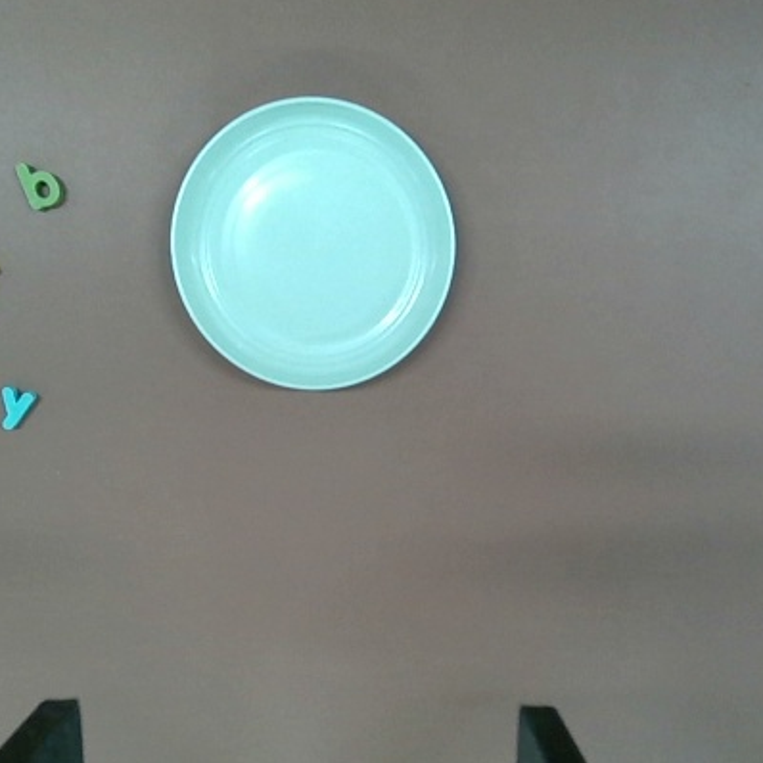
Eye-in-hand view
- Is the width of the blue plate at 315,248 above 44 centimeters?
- no
